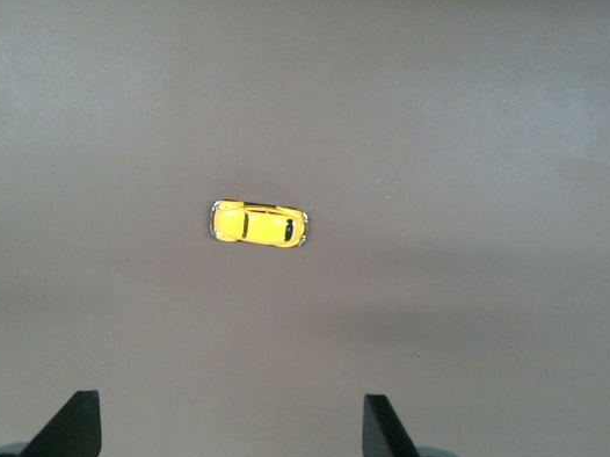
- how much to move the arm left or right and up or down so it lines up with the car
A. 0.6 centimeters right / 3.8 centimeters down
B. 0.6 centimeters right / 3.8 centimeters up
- B.
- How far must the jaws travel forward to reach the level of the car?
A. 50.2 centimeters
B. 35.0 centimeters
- B.
